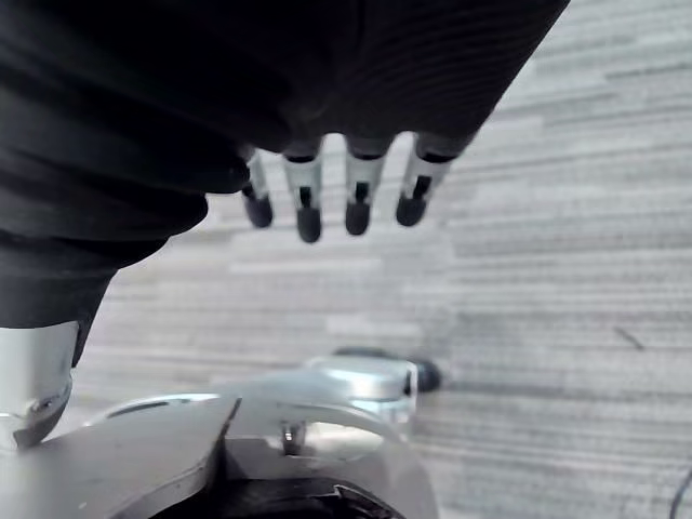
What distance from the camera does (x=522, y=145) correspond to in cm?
56.4

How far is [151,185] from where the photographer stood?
0.198 ft

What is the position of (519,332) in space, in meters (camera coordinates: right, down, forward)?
(0.283, 0.093, 0.512)

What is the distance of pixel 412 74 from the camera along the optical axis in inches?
2.65

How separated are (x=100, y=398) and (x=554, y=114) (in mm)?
1061

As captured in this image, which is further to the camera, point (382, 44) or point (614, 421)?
point (614, 421)

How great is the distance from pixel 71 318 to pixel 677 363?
679 mm

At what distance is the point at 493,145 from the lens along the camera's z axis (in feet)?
1.894

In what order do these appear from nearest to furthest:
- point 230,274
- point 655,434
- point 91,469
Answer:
point 91,469 < point 655,434 < point 230,274

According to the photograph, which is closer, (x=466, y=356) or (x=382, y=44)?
(x=382, y=44)

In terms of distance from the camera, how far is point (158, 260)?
29.04 inches

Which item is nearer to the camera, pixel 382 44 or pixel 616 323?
pixel 382 44

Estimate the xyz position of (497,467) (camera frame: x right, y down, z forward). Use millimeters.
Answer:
(237, 290, 486)

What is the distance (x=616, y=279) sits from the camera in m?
0.492

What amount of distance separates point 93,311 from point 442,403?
497 millimetres

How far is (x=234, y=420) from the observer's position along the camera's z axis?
198 millimetres

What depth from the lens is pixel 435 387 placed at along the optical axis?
52.6 centimetres

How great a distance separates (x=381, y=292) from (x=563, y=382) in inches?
11.93

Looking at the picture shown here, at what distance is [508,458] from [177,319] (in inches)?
25.79

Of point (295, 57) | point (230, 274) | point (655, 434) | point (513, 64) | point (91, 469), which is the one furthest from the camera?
point (230, 274)

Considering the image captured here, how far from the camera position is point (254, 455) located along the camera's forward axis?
0.175 metres

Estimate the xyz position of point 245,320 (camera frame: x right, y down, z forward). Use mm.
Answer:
(-184, 95, 649)

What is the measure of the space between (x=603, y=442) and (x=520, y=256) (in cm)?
28.8
